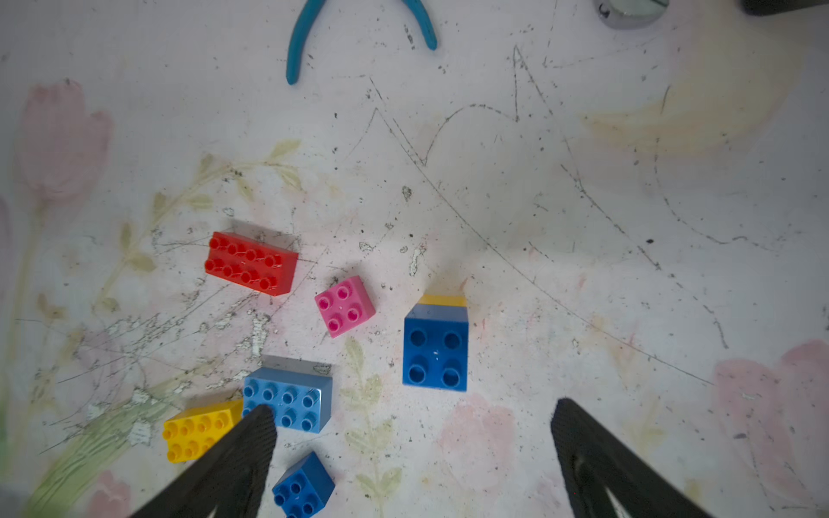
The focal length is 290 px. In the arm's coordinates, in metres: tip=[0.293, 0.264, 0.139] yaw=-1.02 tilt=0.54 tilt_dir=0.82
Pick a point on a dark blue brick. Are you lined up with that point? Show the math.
Dark blue brick: at (435, 330)
Spot straight below the gripper: (427, 371)
Error right in the image ≈ 0.004 m
Error up in the image ≈ 0.018 m
Image right, in the arm's axes = (cos(yaw), sin(yaw)) = (cos(-1.02), sin(-1.02)) = (0.523, -0.852)
Image up, in the arm's axes = (-sin(yaw), cos(yaw)) = (0.852, 0.523)
Move = error right × image right + error up × image up = 0.004 × (0.523, -0.852) + 0.018 × (0.852, 0.523) = (0.017, 0.006) m
New position = tip + move = (0.293, 0.264) + (0.017, 0.006) = (0.310, 0.270) m
Length of the move = √(0.017² + 0.006²) = 0.018 m
Lined up (within 0.02 m)? 0.018 < 0.02, so yes
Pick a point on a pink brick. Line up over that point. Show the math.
Pink brick: at (346, 308)
Spot straight below the gripper: (427, 371)
Error right in the image ≈ -0.064 m
Error up in the image ≈ 0.020 m
Image right, in the arm's axes = (cos(yaw), sin(yaw)) = (cos(-1.02), sin(-1.02)) = (0.523, -0.852)
Image up, in the arm's axes = (-sin(yaw), cos(yaw)) = (0.852, 0.523)
Move = error right × image right + error up × image up = -0.064 × (0.523, -0.852) + 0.020 × (0.852, 0.523) = (-0.016, 0.065) m
New position = tip + move = (0.293, 0.264) + (-0.016, 0.065) = (0.277, 0.329) m
Length of the move = √((-0.016)² + 0.065²) = 0.067 m
Already lined up (within 0.02 m)? 0.067 ≥ 0.02, so no
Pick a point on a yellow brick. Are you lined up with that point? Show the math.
Yellow brick: at (194, 430)
Spot straight below the gripper: (427, 371)
Error right in the image ≈ -0.193 m
Error up in the image ≈ -0.074 m
Image right, in the arm's axes = (cos(yaw), sin(yaw)) = (cos(-1.02), sin(-1.02)) = (0.523, -0.852)
Image up, in the arm's axes = (-sin(yaw), cos(yaw)) = (0.852, 0.523)
Move = error right × image right + error up × image up = -0.193 × (0.523, -0.852) + (-0.074) × (0.852, 0.523) = (-0.164, 0.126) m
New position = tip + move = (0.293, 0.264) + (-0.164, 0.126) = (0.129, 0.390) m
Length of the move = √((-0.164)² + 0.126²) = 0.207 m
Lined up (within 0.02 m)? 0.207 ≥ 0.02, so no
